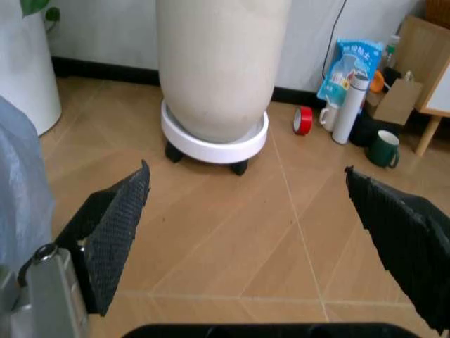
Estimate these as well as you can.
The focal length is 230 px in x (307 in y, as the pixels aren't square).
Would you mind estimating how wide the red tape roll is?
82 mm
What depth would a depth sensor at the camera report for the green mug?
895 mm
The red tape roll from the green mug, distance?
329 mm
